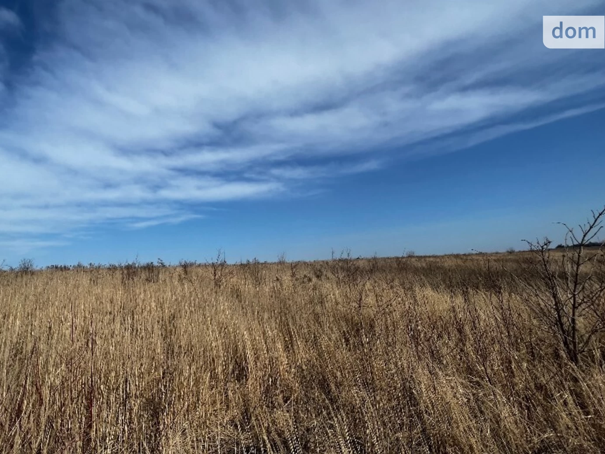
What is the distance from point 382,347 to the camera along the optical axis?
4458 millimetres

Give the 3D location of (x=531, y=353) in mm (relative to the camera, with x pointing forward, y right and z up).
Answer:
(4371, 2553, -1435)

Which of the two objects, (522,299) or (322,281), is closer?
(522,299)

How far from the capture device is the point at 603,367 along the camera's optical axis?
354 cm

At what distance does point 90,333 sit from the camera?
14.5 feet

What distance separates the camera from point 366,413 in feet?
9.83

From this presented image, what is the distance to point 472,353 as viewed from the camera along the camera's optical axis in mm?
4125

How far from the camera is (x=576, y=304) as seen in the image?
4.46 meters

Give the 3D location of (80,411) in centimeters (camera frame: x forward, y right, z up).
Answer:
(291, -190, -158)

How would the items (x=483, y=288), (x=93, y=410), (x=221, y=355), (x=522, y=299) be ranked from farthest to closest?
(x=483, y=288) → (x=522, y=299) → (x=221, y=355) → (x=93, y=410)

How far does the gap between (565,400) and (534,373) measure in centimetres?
36

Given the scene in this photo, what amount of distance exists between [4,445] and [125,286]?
7361 mm

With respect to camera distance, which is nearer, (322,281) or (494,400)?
(494,400)

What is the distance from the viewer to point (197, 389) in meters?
3.74

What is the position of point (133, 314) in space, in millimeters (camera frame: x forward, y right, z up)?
(5815, -2859, -1486)

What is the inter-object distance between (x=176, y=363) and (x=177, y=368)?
134mm

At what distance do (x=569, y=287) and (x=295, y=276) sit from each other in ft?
30.1

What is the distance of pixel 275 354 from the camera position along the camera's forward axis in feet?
14.6

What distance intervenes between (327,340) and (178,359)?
1939 millimetres

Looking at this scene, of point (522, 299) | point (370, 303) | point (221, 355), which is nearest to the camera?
point (221, 355)

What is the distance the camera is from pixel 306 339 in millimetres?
5349

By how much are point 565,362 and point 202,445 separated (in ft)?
11.9

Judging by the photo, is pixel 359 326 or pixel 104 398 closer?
pixel 104 398
